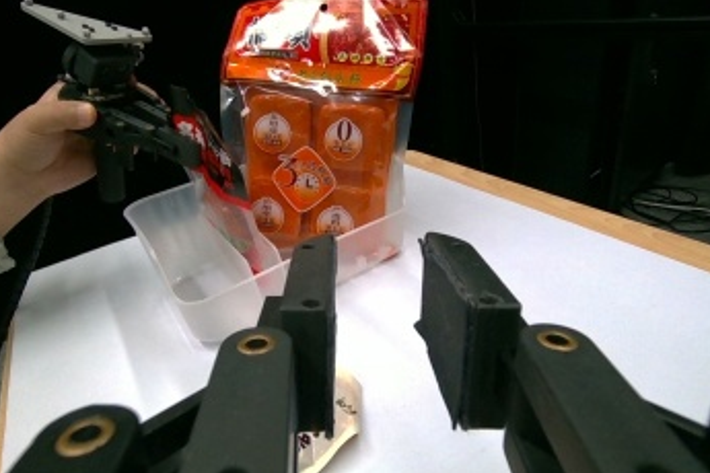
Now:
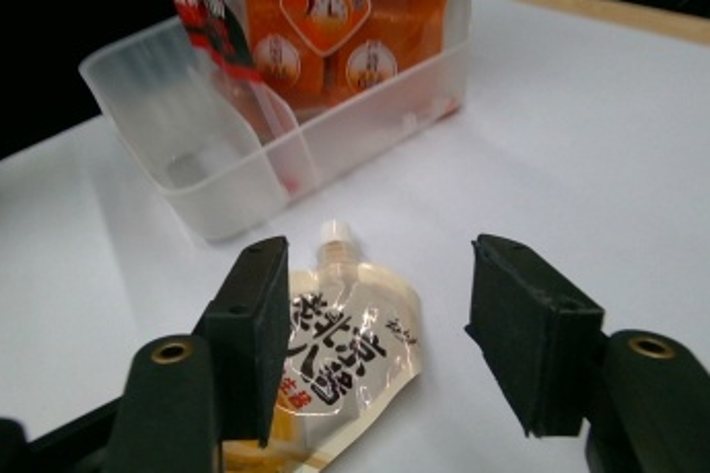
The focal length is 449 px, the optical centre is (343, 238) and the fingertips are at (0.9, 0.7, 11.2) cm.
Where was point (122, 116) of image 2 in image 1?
[151, 245]
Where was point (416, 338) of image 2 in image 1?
[356, 410]
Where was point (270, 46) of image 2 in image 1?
[263, 204]
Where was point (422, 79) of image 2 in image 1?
[371, 232]
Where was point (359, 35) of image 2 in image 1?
[326, 201]
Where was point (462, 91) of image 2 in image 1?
[400, 241]
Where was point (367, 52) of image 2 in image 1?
[332, 212]
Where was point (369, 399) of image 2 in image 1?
[320, 453]
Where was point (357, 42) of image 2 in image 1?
[325, 205]
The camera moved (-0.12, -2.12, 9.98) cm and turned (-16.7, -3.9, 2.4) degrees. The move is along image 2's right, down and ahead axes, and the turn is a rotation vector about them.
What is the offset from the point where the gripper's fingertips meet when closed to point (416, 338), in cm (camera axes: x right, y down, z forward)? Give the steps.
Same point in image 1: (356, 410)
Lens distortion: small
Corrected for the turn = (356, 410) rotated by (16.7, 3.9, -2.4) degrees = (389, 271)
Disparity in y = 271 − 338 = -67 px
Pixels from centre = 271 − 238 = 33 px
Depth = (focal length × move down − pixels from centre × move ahead) / disparity = (449 × (-2.12) − 33 × 9.98) / (-67) = (-951.88 − 329.34) / (-67) = -1281.22 / (-67) = 19.1 cm
Right of the camera = (x − centre x) × depth / focal length = (416 − 343) × 19.1 / 449 = 3.1 cm
Down from the camera = (y − centre y) × depth / focal length = (338 − 238) × 19.1 / 449 = 4.3 cm
From the fingertips = (right, down, depth) − fingertips = (3.1, 4.3, 19.1) − (0.9, 0.7, 11.2) = (2.2, 3.6, 7.9) cm
Between the fingers? no
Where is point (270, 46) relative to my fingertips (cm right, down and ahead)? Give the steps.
Same point in image 1: (263, 204)
Lens distortion: small, but there's too little parallax to triangulate reliably
Depth by eye ≈ 31.0 cm
Right of the camera = (x − centre x) × depth / focal length = (270 − 343) × 31.0 / 449 = -5.0 cm
Down from the camera = (y − centre y) × depth / focal length = (46 − 238) × 31.0 / 449 = -13.3 cm
From the fingertips = (right, down, depth) − fingertips = (-5.0, -13.3, 31.0) − (0.9, 0.7, 11.2) = (-5.9, -14.0, 19.8) cm
Between the fingers? no
